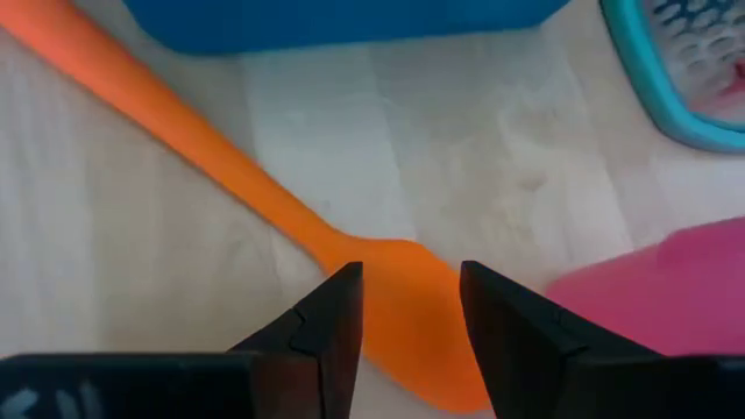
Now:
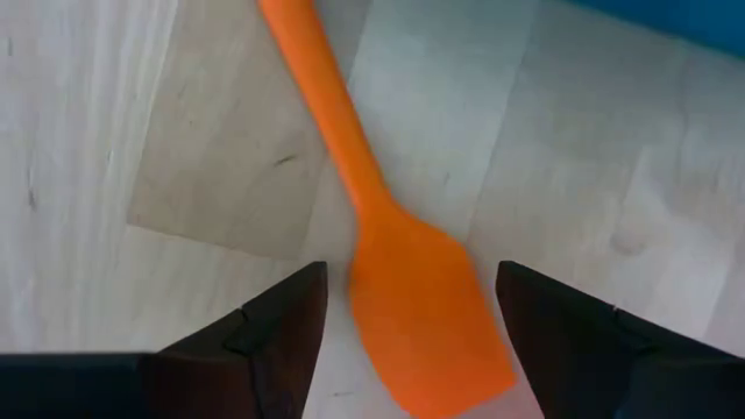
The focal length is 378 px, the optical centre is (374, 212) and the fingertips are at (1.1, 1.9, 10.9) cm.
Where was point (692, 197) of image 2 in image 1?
[548, 130]
